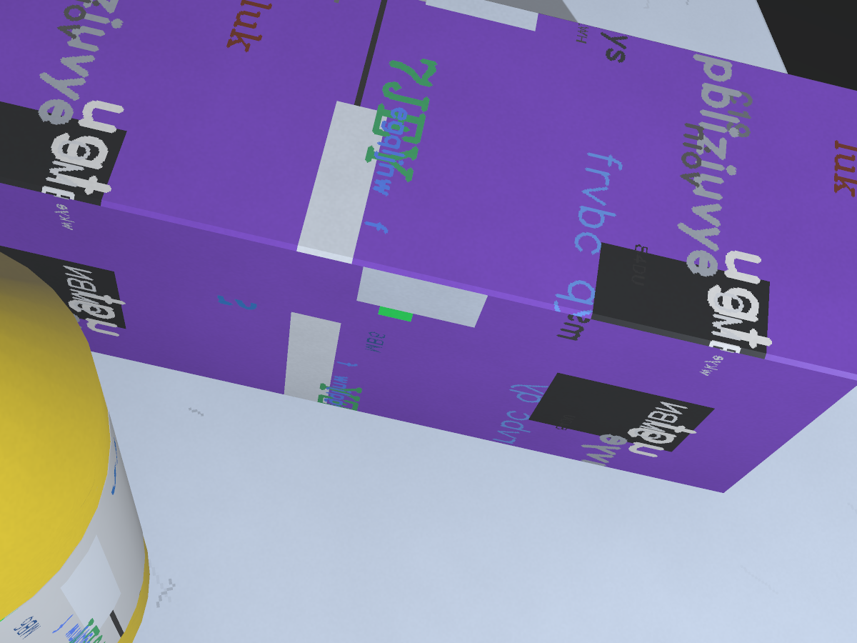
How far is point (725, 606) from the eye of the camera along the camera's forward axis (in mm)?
257

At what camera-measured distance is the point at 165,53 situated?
0.217 meters

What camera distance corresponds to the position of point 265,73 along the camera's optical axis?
218mm

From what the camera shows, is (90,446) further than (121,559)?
No

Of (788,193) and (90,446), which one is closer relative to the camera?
(90,446)

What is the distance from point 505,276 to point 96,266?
0.080m

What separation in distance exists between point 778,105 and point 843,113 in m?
0.014

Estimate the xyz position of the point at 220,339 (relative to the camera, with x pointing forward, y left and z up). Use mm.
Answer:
(242, 44, -4)

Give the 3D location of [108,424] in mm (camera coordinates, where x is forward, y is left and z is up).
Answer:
(169, 47, -15)

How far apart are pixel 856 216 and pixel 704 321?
0.138ft

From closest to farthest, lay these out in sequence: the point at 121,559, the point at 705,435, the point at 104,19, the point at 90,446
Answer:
the point at 90,446 → the point at 121,559 → the point at 104,19 → the point at 705,435

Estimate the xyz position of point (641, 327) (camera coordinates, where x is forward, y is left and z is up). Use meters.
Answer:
(0.206, -0.038, -0.001)

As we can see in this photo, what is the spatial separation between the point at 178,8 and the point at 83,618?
0.114 meters

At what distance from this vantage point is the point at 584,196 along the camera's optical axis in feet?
0.710

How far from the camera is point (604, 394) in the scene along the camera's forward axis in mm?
233

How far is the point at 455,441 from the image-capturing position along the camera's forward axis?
0.265 m

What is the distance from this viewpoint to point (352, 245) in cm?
20.5

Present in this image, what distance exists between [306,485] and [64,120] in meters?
0.095

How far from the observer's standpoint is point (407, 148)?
8.48 inches

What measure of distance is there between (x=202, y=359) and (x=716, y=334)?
0.112 meters

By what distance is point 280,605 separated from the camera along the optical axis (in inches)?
9.58

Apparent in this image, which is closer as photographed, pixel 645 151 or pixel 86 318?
pixel 645 151

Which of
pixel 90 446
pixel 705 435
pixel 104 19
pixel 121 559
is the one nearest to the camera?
pixel 90 446
